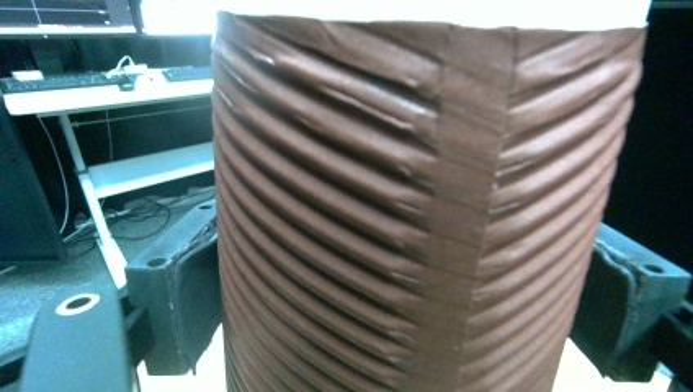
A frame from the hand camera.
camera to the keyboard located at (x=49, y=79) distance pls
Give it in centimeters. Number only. 128.8
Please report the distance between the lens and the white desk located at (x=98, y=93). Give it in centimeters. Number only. 119.2
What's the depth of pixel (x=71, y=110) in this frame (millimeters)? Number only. 1070
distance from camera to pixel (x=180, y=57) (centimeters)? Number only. 169.3
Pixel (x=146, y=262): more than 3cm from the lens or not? Yes.
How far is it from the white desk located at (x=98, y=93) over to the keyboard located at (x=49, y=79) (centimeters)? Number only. 27.7
